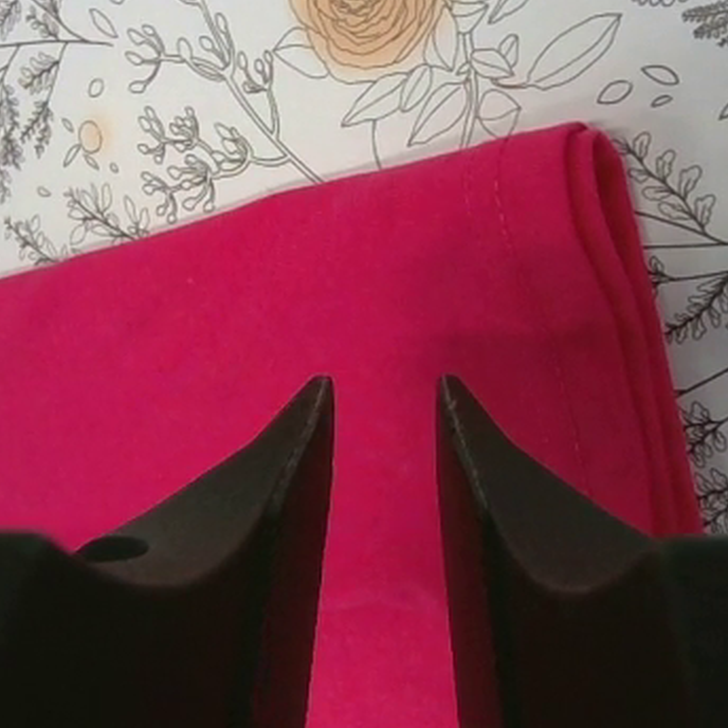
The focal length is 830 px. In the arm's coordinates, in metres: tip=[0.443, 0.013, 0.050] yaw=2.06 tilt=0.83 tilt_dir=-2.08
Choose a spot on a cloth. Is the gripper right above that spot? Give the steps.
Cloth: pixel (47, 401)
Spot straight below the gripper: (449, 360)
Offset right in the picture: about -0.137 m
Offset up in the picture: about -0.035 m
Picture right, in the arm's axes = (cos(yaw), sin(yaw)) = (cos(2.06), sin(2.06)) = (-0.470, 0.883)
Picture up, in the arm's axes = (-sin(yaw), cos(yaw)) = (-0.883, -0.470)
Move = offset right * picture right + offset up * picture up = -0.137 * (-0.470, 0.883) + (-0.035) * (-0.883, -0.470) = (0.095, -0.105) m
Target = tip + move = (0.443, 0.013) + (0.095, -0.105) = (0.538, -0.092) m
Length of the move = sqrt(0.095^2 + (-0.105)^2) = 0.142 m
Lined up (within 0.02 m)? 0.142 >= 0.02, so no
